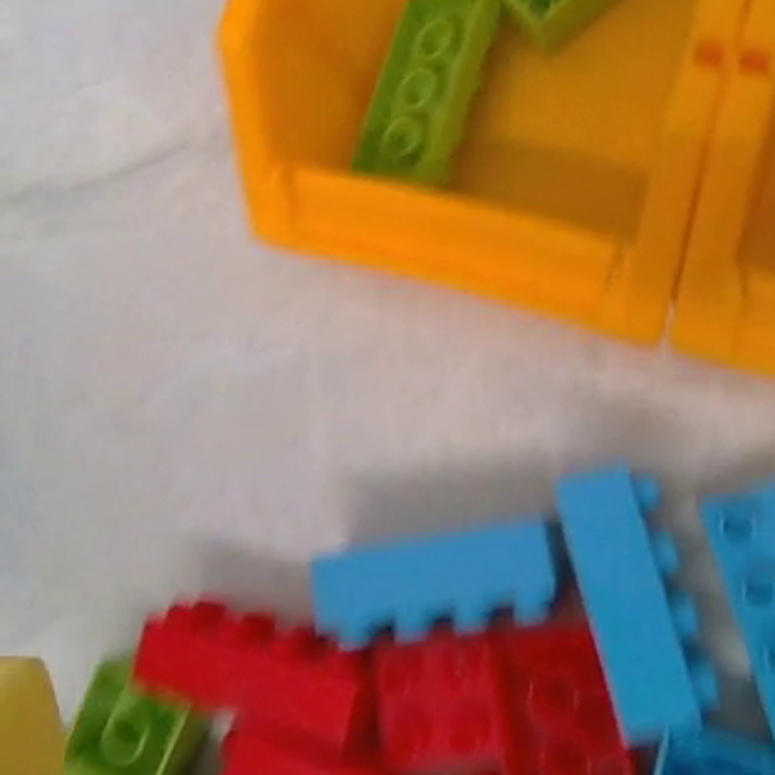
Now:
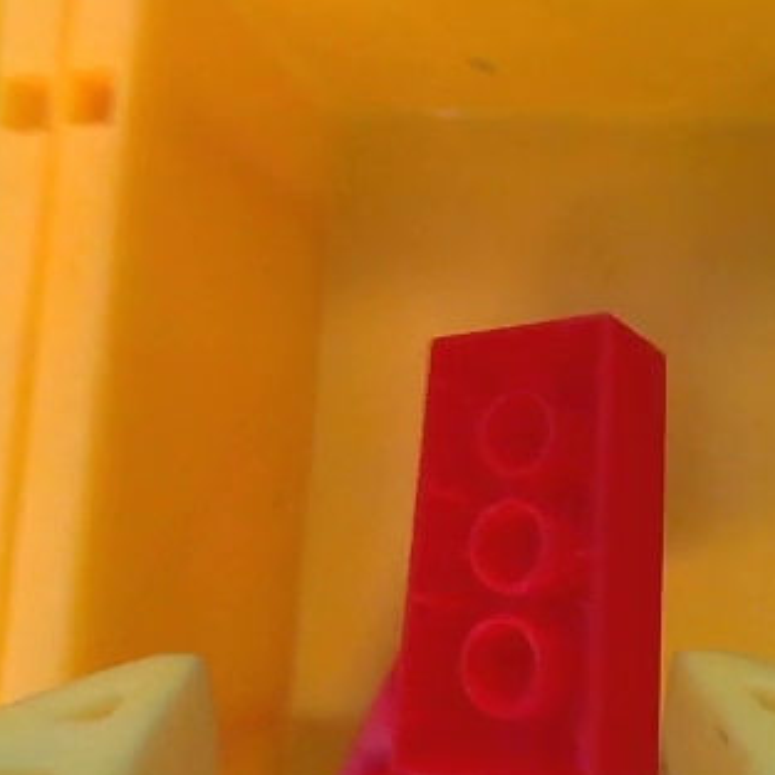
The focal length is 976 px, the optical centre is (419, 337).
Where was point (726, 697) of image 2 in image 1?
on the gripper
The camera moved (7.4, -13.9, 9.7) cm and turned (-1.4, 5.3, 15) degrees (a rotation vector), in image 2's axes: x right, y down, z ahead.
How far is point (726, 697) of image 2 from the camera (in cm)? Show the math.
Match in image 1: it moves with the camera, so can't triangulate
Depth by eye ~ 7.8 cm
